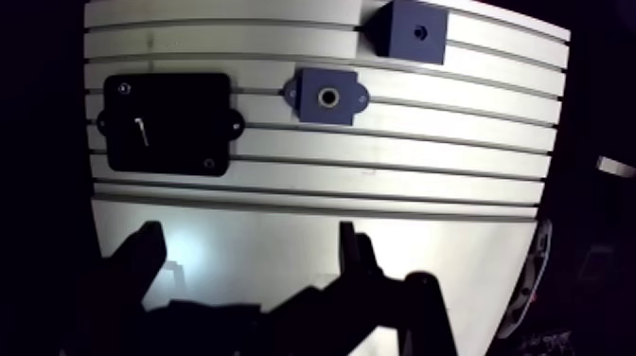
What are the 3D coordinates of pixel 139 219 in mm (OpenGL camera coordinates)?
(-288, -52, -548)

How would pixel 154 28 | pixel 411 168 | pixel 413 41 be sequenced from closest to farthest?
pixel 413 41
pixel 154 28
pixel 411 168

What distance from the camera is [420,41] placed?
1.357ft

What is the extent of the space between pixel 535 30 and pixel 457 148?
249mm

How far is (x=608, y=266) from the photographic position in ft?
5.979

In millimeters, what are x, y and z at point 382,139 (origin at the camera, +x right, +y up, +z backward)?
(101, 71, -530)

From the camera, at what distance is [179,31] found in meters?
0.461

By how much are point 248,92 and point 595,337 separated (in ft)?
10.102

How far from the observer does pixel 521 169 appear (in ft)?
1.816

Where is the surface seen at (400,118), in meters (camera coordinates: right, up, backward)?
(0.127, 0.102, -0.519)

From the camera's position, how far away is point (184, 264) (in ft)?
1.893

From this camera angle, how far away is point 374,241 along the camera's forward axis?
0.584 metres

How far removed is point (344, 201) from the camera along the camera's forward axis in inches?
22.16

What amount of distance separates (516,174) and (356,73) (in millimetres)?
332

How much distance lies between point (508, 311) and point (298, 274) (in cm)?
45.8

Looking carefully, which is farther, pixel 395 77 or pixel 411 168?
pixel 411 168

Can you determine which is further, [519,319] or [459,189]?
[519,319]

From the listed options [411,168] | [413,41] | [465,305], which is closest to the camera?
[413,41]

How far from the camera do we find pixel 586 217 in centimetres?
167.4

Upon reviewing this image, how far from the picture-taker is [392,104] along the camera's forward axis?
512mm

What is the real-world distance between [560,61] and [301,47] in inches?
17.27

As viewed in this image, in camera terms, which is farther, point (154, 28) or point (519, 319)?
point (519, 319)

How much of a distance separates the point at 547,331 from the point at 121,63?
8.541 feet
